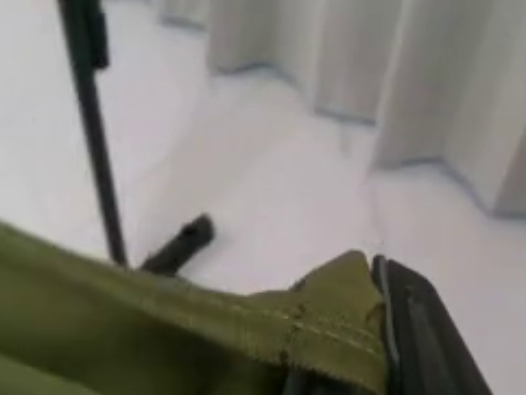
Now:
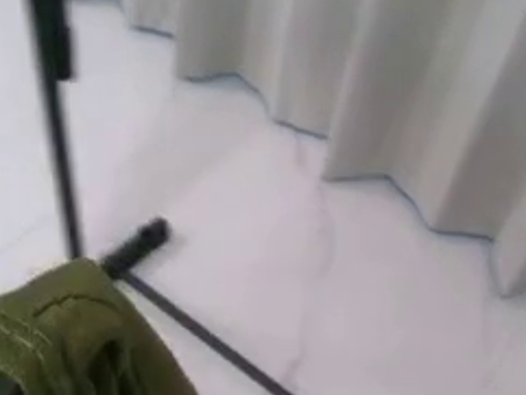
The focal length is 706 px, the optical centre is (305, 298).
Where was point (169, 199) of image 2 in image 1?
[214, 196]
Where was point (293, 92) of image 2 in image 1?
[333, 79]
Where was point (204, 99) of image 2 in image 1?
[238, 91]
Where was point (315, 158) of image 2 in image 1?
[362, 145]
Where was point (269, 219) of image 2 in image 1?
[317, 212]
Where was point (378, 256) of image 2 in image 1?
[435, 245]
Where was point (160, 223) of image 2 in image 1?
[204, 221]
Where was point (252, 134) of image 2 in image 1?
[293, 124]
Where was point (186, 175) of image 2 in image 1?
[228, 170]
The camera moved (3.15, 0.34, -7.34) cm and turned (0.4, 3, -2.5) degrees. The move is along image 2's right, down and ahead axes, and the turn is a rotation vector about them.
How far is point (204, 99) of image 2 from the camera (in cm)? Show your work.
Match in image 1: (238, 91)
Lens distortion: small
Corrected for the turn = (238, 91) rotated by (-0.4, -3, 2.5) degrees = (210, 92)
Parallax in y = 92 - 99 = -7 px, too small to triangulate
Depth by eye: about 155.1 cm
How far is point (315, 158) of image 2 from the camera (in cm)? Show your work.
Match in image 1: (362, 145)
Lens distortion: small
Corrected for the turn = (362, 145) rotated by (-0.4, -3, 2.5) degrees = (331, 152)
Parallax in x = 331 - 315 = 16 px
Pixels from centre = 331 - 305 = 26 px
Depth = (focal length * move right - pixels from centre * move ahead) / parallax = (706 * 3.15 - 26 * (-7.34)) / 16 = (2223.9 - (-190.84)) / 16 = 2414.74 / 16 = 150.9 cm
